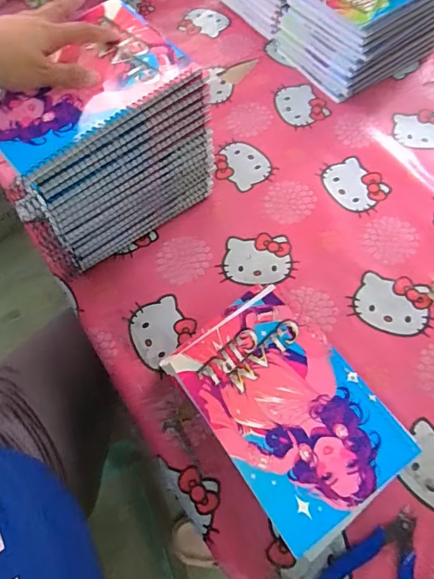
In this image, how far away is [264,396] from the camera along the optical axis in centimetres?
45.4

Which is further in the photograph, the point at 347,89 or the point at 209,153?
the point at 347,89

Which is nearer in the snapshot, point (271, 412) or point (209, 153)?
point (271, 412)

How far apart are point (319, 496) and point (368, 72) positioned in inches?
21.23

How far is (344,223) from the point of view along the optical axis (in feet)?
1.86

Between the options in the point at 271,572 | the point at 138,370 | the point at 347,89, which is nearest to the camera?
the point at 271,572

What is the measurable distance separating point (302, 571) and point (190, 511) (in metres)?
0.11

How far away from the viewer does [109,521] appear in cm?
110.6

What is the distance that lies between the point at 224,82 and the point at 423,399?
0.50m

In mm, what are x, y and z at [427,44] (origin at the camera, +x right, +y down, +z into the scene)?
(316, -370, 658)

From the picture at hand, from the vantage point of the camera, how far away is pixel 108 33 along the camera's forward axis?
1.339ft

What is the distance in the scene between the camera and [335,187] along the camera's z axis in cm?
58.8

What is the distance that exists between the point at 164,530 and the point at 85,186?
2.954ft

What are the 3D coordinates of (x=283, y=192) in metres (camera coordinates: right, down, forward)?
(0.088, -0.130, 0.585)

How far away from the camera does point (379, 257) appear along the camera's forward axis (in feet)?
1.80

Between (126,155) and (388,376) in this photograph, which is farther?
(388,376)

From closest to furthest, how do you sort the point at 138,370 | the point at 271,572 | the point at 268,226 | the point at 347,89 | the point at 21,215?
the point at 21,215 < the point at 271,572 < the point at 138,370 < the point at 268,226 < the point at 347,89

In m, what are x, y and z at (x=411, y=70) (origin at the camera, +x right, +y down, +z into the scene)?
(0.297, -0.337, 0.671)

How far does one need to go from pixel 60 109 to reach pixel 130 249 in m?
0.20

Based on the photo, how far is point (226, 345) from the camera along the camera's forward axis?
0.47 meters

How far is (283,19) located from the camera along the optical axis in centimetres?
64.2

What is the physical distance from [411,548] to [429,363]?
0.17 meters

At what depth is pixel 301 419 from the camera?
1.461 feet
